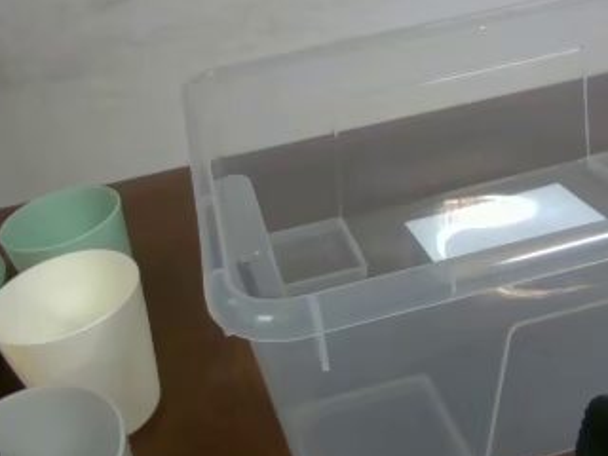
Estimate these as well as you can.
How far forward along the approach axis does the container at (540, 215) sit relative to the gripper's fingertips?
12.7 in
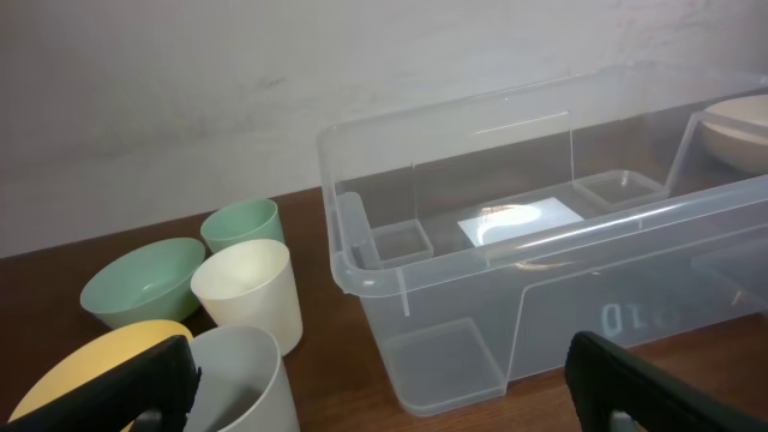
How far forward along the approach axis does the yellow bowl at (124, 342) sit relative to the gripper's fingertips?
6.5 in
